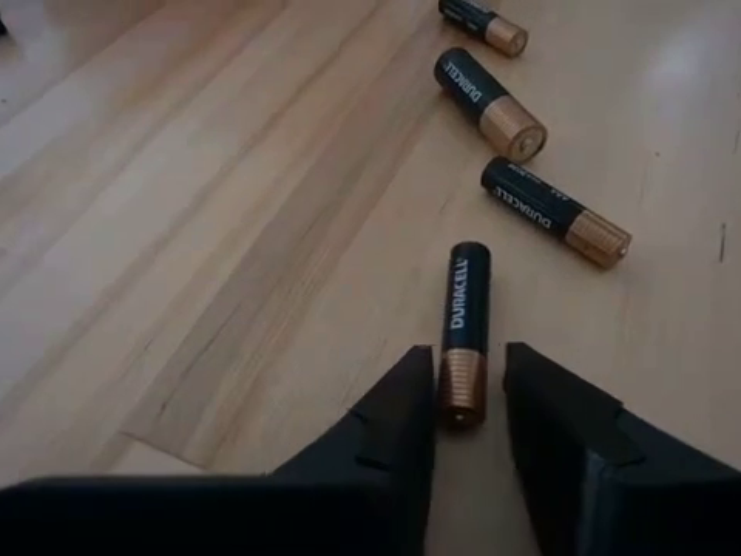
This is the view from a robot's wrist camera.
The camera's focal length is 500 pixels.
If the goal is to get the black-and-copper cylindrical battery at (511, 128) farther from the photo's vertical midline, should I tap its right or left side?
Left.
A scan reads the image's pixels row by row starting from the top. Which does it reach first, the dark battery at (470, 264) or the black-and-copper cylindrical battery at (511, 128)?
The black-and-copper cylindrical battery.
